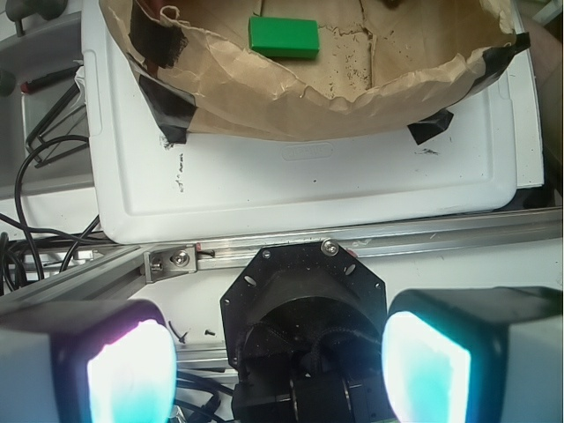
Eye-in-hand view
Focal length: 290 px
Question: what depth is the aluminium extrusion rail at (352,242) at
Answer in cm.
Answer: Estimated at 28.0 cm.

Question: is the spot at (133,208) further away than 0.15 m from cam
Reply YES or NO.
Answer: YES

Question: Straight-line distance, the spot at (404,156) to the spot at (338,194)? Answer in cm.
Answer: Around 7.6 cm.

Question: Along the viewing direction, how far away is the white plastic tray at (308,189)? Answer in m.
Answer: 0.282 m, roughly.

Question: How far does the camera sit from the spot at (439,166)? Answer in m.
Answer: 0.281 m.

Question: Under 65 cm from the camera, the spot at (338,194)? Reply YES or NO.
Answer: YES

